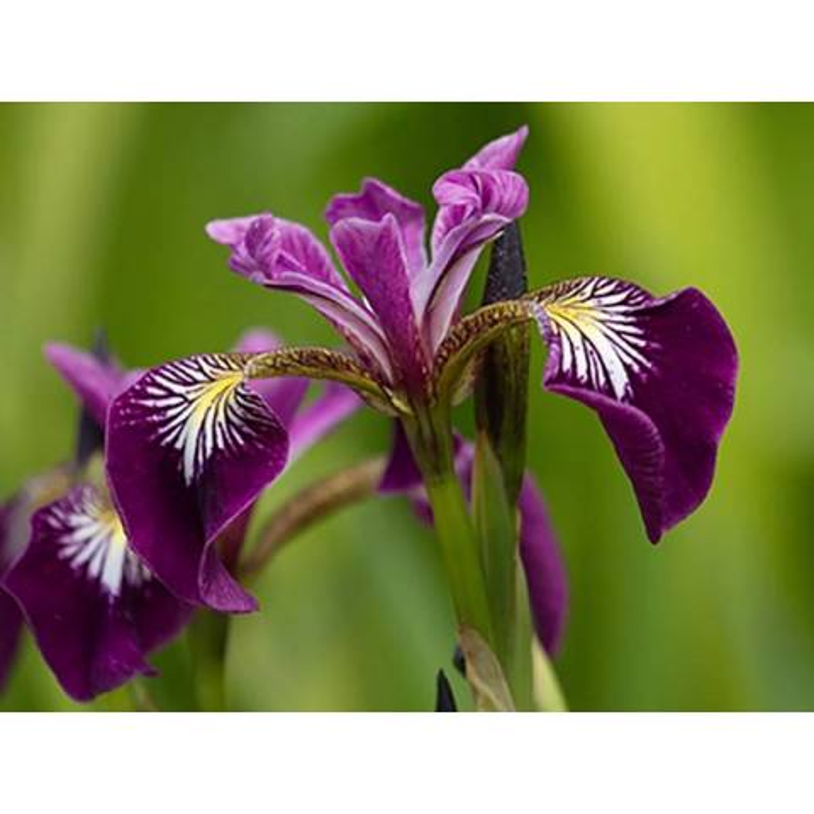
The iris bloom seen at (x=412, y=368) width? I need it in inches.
about 3.2 inches

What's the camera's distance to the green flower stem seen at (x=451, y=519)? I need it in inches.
about 13.8 inches

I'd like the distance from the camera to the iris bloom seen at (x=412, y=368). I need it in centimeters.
about 34.7 centimeters

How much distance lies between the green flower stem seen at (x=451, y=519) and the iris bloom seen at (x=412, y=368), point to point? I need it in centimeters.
about 2.1 centimeters

